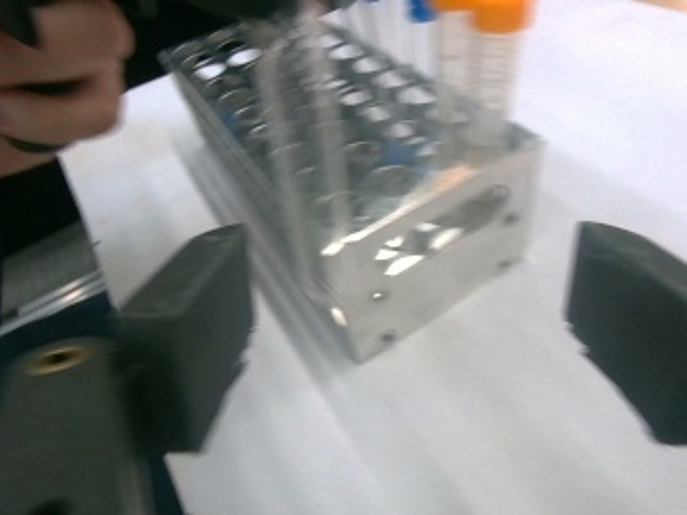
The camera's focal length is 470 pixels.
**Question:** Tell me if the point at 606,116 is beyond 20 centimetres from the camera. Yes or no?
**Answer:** yes

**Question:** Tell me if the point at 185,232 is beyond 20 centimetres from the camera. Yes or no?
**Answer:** yes

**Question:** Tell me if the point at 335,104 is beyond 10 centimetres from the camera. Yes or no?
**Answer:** yes

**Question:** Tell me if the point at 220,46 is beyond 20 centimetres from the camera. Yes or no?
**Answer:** yes

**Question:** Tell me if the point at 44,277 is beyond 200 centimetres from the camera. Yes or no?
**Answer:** no

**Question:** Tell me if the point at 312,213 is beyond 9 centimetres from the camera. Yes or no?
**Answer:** yes

